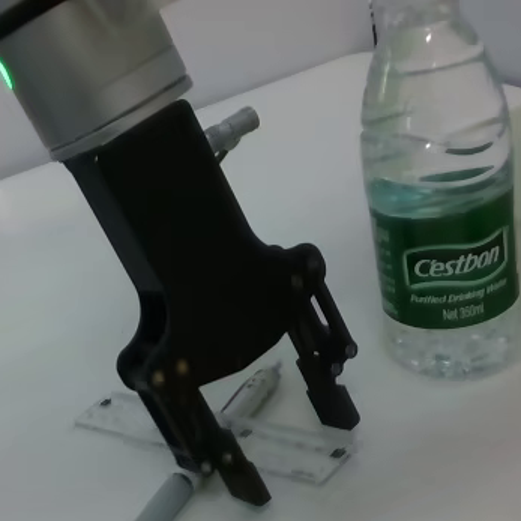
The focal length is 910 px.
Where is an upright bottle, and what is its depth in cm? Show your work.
Position in the image: (440, 192)
Opposite edges: (364, 191), (513, 182)
Size in pixels = √((513 − 364)² + (191 − 182)²) = 149 px
True size ≈ 5.7 cm
Depth = focal length × true size / size in pixels = 910 × 5.7 / 149 = 34.8 cm
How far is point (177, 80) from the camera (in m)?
0.287
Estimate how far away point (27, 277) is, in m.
0.625
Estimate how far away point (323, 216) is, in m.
0.589
